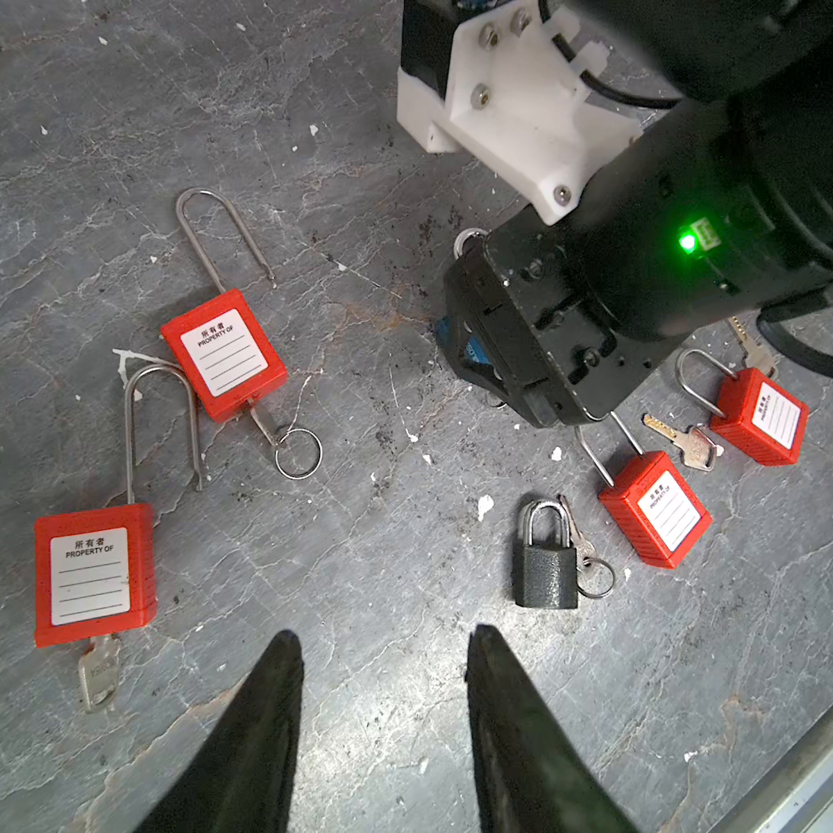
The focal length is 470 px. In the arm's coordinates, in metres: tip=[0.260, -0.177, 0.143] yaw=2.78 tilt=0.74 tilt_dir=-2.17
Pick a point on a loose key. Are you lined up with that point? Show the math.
Loose key: pixel (684, 439)
Spot straight below the gripper: (320, 583)
Error right in the picture ≈ 0.214 m
Error up in the picture ≈ 0.069 m
Picture right, in the arm's axes = (cos(yaw), sin(yaw)) = (cos(2.78), sin(2.78)) = (-0.935, 0.354)
Picture up, in the arm's axes = (-sin(yaw), cos(yaw)) = (-0.354, -0.935)
Move = error right × picture right + error up × picture up = 0.214 × (-0.935, 0.354) + 0.069 × (-0.354, -0.935) = (-0.225, 0.011) m
Goal = tip + move = (0.260, -0.177) + (-0.225, 0.011) = (0.035, -0.166) m
Length of the move = √((-0.225)² + 0.011²) = 0.225 m
Lined up (within 0.02 m)? 0.225 ≥ 0.02, so no
